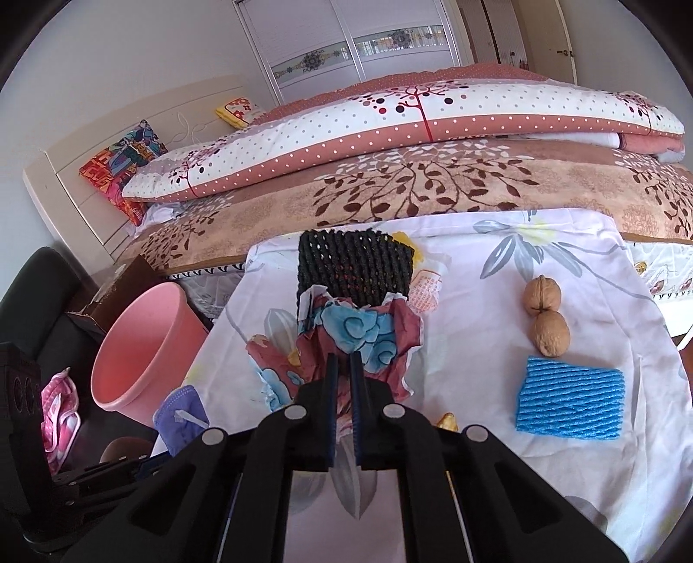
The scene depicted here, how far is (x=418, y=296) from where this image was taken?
19.6 cm

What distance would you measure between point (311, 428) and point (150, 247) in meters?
0.771

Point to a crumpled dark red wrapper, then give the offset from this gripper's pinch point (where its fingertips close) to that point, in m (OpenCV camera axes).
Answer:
[359,343], offset (0.007, -0.011, 0.009)

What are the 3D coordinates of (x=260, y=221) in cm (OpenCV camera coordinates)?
(-14.6, -12.8, 43.9)

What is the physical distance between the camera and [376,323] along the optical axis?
0.142m

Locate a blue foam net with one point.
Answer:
(569, 398)

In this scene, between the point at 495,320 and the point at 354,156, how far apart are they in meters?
0.450

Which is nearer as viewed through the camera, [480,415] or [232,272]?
[480,415]

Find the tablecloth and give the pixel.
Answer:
(476, 311)

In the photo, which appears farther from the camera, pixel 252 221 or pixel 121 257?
pixel 121 257

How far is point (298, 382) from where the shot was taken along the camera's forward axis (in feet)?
0.623

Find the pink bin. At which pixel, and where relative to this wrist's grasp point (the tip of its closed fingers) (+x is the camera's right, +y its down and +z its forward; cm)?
[142,346], offset (-36.4, 5.8, 24.4)

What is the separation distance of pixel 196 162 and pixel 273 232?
0.439 metres

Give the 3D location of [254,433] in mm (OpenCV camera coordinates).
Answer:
(-25, 39, 65)

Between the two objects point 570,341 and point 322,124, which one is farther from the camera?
point 322,124

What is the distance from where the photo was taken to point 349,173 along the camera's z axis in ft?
1.462

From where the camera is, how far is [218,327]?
0.944 feet

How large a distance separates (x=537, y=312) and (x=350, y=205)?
0.289 meters

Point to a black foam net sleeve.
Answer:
[354, 268]

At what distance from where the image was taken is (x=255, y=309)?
293mm

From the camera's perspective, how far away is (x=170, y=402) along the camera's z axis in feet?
0.440

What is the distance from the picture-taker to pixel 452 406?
0.529ft
